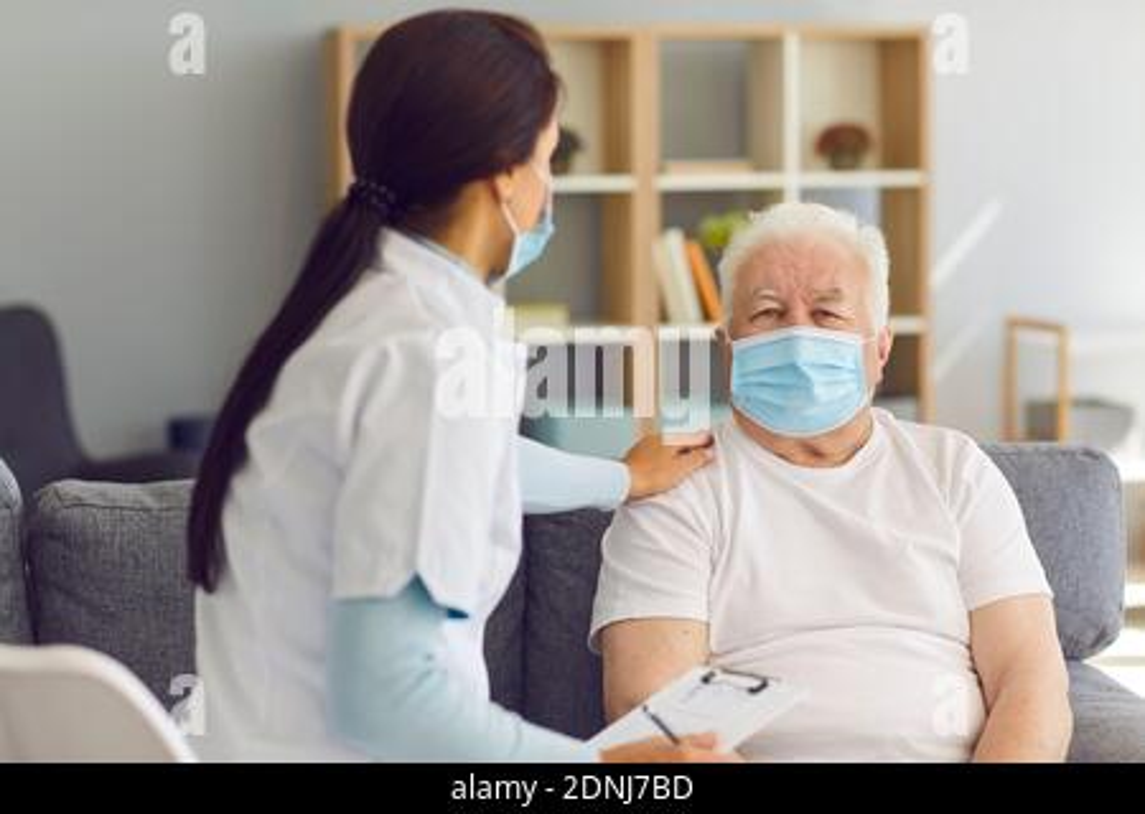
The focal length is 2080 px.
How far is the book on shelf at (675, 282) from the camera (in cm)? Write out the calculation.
Edge pixels: (666, 229), (688, 324)
Physical size ~ 22.8 cm
Size in pixels = sqrt((688 - 666)**2 + (324 - 229)**2) = 98 px
Distance = focal length * physical size / size in pixels = 2080 * 22.8 / 98 = 483.9 cm
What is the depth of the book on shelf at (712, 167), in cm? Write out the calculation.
Edge pixels: (662, 167), (753, 165)
Physical size ~ 21.6 cm
Size in pixels = sqrt((753 - 662)**2 + (167 - 165)**2) = 91 px
Distance = focal length * physical size / size in pixels = 2080 * 21.6 / 91 = 493.7 cm
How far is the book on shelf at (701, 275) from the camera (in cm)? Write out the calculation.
Edge pixels: (692, 239), (716, 323)
Physical size ~ 20.4 cm
Size in pixels = sqrt((716 - 692)**2 + (323 - 239)**2) = 87 px
Distance = focal length * physical size / size in pixels = 2080 * 20.4 / 87 = 487.7 cm
